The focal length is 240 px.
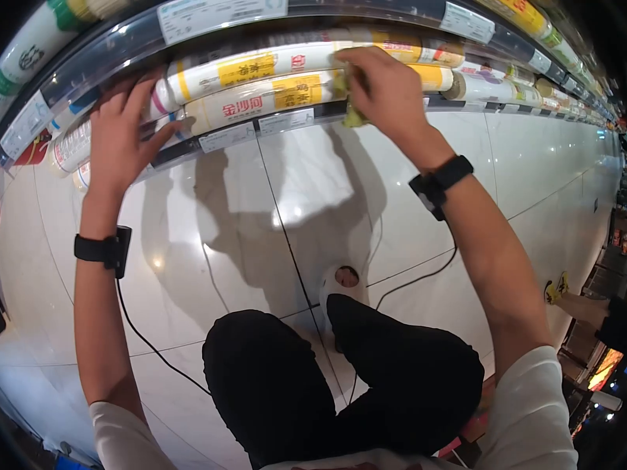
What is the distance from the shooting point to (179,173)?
19.62 inches

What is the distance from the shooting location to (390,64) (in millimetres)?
198

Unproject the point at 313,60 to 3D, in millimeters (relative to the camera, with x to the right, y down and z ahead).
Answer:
(-2, -228, 255)

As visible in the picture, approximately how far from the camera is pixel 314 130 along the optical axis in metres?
0.552

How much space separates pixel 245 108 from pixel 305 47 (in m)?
0.121

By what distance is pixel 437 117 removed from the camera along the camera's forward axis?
0.648 meters

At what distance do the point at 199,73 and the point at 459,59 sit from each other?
16.71 inches

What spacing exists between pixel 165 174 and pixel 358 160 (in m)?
0.483

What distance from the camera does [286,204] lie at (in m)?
0.576

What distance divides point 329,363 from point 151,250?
63.0cm

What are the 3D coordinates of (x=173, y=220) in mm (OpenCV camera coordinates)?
(-344, -37, 517)

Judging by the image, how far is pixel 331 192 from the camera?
1.930 ft

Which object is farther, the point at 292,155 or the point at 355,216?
the point at 355,216

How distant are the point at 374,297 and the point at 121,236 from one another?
654 mm

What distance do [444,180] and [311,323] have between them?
55.8cm

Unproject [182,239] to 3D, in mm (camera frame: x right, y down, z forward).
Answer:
(-322, 9, 531)

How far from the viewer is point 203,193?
52.4 cm

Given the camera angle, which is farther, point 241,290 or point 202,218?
point 241,290

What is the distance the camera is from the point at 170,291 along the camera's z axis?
1.794ft

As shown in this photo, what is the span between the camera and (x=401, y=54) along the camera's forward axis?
283mm
